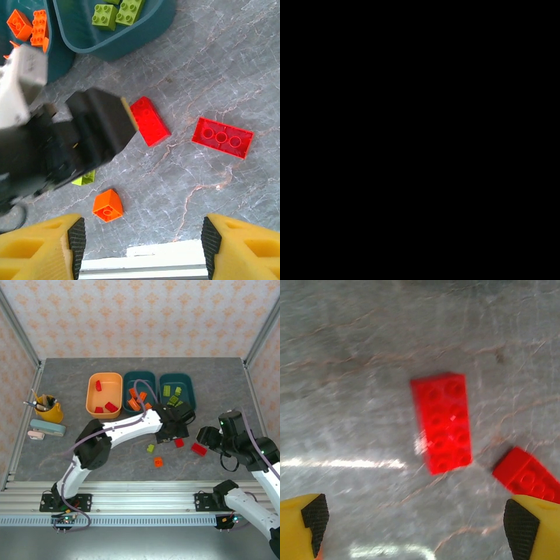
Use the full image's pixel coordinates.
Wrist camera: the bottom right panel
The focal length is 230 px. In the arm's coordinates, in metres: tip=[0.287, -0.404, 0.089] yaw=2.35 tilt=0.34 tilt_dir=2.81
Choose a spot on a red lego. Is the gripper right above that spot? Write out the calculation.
Red lego: at (442, 423)
Spot straight below the gripper: (385, 441)
Error right in the picture ≈ 0.034 m
Error up in the picture ≈ 0.016 m
Picture right, in the arm's axes = (cos(yaw), sin(yaw)) = (cos(2.35), sin(2.35)) = (-0.703, 0.711)
Picture up, in the arm's axes = (-sin(yaw), cos(yaw)) = (-0.711, -0.703)
Move = error right × picture right + error up × picture up = 0.034 × (-0.703, 0.711) + 0.016 × (-0.711, -0.703) = (-0.035, 0.013) m
New position = tip + move = (0.287, -0.404) + (-0.035, 0.013) = (0.252, -0.391) m
Length of the move = √((-0.035)² + 0.013²) = 0.037 m
Lined up (within 0.02 m)? 0.037 ≥ 0.02, so no
